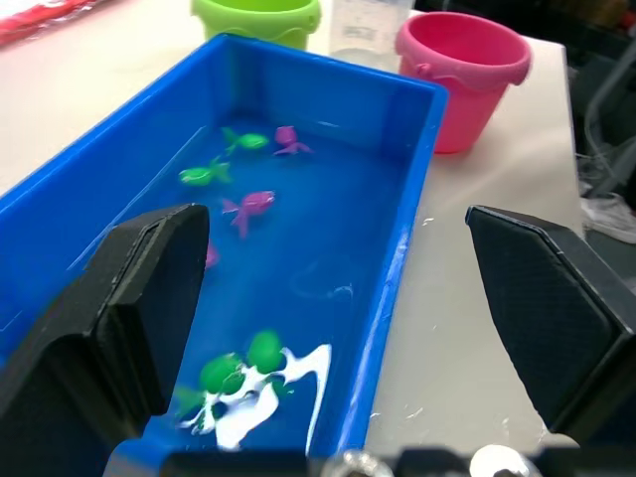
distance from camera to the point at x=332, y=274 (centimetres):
24.5
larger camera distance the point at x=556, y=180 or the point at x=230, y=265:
point at x=556, y=180
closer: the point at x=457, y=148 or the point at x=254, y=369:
point at x=254, y=369
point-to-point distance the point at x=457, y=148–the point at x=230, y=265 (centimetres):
23.9
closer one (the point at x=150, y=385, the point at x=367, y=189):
point at x=150, y=385
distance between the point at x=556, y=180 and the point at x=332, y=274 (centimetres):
25.8
